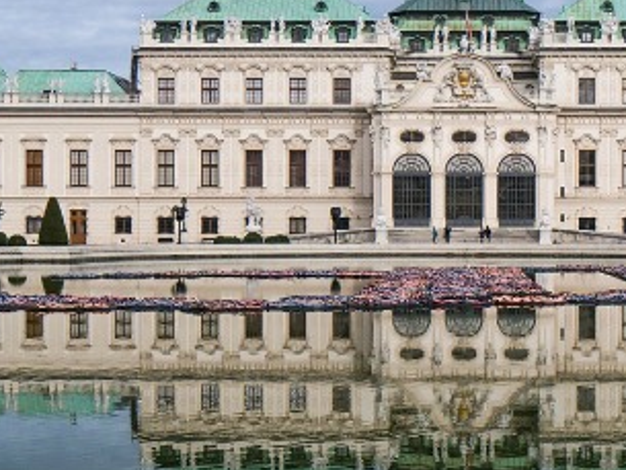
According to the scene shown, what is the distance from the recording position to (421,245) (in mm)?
66272

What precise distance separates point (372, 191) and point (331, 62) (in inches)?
309

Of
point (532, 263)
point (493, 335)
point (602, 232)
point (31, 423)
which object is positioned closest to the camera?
point (31, 423)

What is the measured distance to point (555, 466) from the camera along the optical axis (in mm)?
16150

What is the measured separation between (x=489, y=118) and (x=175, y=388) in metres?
56.1

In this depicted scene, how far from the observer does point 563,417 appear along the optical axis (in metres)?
19.1

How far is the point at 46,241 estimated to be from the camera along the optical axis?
238ft

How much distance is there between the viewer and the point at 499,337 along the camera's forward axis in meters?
28.0

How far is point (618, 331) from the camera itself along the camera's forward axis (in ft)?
94.0

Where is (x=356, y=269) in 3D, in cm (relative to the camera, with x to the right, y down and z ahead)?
(167, 134, 5317)

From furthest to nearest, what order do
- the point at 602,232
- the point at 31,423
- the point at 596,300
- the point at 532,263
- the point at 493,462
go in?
the point at 602,232
the point at 532,263
the point at 596,300
the point at 31,423
the point at 493,462

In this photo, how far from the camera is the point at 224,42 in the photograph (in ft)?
262

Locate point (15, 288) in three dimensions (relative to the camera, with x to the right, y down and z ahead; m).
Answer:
(-9.30, 1.66, 44.29)

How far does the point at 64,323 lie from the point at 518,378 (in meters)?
13.0

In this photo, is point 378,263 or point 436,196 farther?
point 436,196

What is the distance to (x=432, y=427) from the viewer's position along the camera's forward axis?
1854 centimetres

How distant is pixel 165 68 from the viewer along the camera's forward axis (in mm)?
80648

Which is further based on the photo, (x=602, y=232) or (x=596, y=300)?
(x=602, y=232)

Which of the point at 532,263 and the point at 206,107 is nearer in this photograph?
the point at 532,263

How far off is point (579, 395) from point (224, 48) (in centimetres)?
6100

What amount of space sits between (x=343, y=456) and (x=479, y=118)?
60669 millimetres

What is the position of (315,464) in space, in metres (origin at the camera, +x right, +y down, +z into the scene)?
(0.03, 2.73, 16.53)

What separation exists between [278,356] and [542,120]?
52524 millimetres
